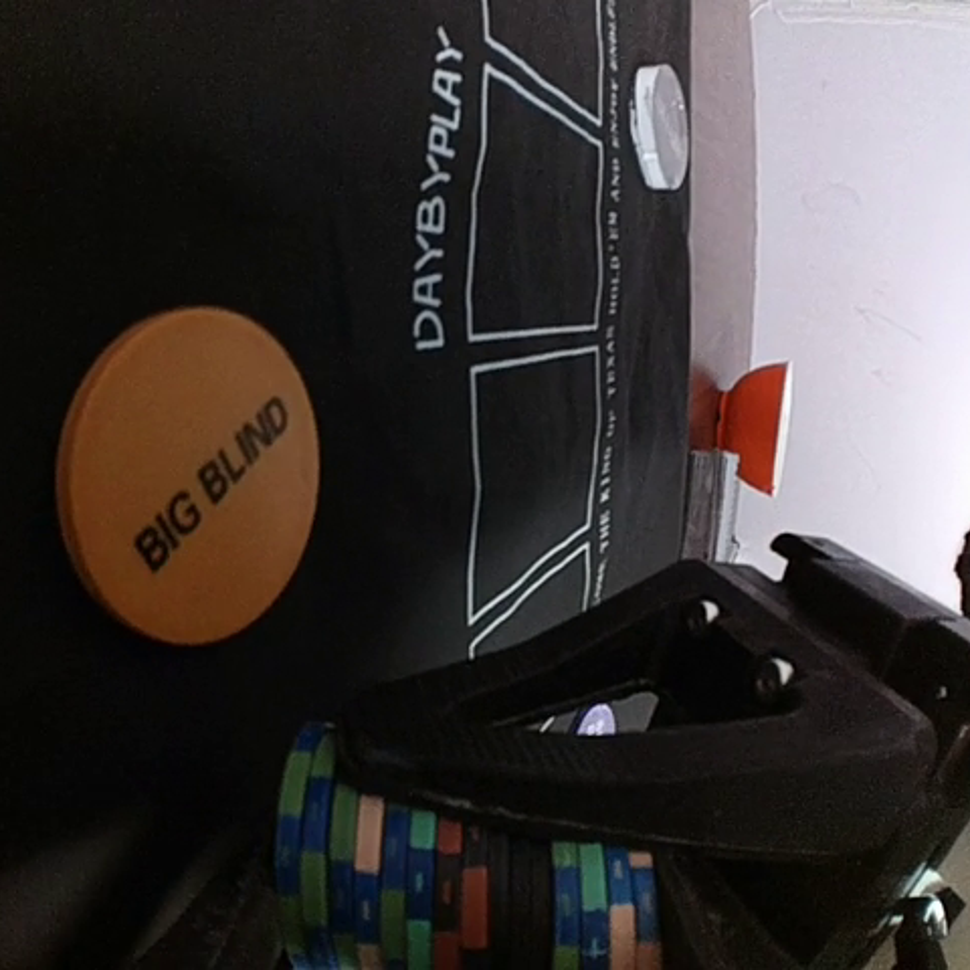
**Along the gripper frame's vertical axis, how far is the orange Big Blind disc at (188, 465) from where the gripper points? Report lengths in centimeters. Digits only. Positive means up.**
5.3

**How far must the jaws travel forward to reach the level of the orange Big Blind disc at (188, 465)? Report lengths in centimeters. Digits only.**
2.3

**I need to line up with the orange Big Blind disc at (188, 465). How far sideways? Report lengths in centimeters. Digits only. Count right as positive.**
-4.1

